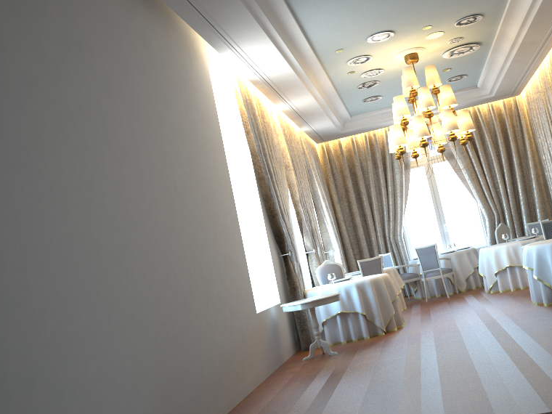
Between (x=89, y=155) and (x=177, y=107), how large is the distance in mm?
2247

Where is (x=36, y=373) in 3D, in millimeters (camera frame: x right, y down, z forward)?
(-1284, 894, 3567)

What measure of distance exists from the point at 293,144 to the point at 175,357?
7637 mm

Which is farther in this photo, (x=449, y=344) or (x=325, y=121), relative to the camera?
(x=325, y=121)

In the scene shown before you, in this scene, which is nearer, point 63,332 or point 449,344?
point 63,332

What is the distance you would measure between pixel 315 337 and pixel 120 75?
15.3 feet

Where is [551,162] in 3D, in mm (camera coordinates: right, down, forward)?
(5968, -964, 13668)

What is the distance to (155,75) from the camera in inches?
250

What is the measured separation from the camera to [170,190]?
6071mm

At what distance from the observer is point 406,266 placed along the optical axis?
44.8 ft

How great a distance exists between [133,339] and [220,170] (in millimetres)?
3434

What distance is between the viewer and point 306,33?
8.77 m

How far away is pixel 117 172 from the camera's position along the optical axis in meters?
5.06

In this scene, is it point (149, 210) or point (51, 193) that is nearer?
point (51, 193)

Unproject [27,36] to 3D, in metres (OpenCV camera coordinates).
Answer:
(-1.60, -1.10, 4.20)

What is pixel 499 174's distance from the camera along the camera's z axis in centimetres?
1479

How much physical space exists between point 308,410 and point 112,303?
211 cm

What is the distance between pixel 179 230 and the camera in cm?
609

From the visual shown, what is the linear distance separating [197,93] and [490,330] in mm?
4517

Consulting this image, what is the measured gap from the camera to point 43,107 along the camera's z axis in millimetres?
4199

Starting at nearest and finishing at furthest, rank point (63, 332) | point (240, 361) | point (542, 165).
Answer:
point (63, 332) → point (240, 361) → point (542, 165)

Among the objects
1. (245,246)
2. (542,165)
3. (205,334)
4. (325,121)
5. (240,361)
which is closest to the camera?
(205,334)

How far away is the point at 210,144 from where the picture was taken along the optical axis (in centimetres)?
770
